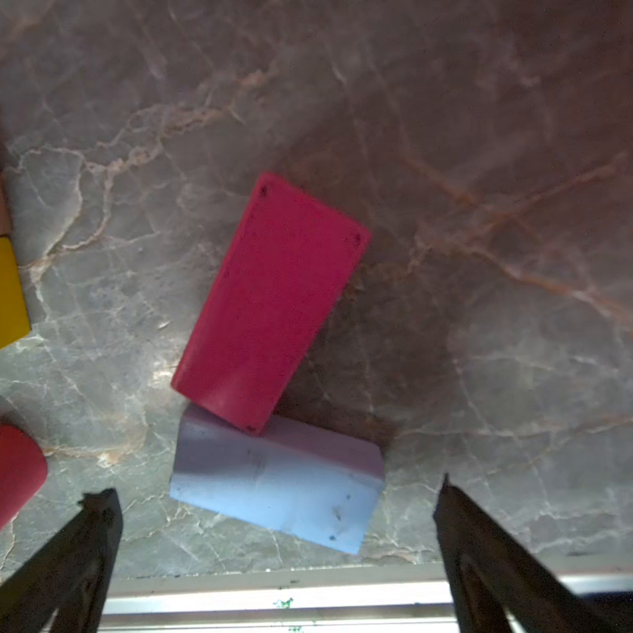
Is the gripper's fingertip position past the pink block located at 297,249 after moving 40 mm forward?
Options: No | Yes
Yes
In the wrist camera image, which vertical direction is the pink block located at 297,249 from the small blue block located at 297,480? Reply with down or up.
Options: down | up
up
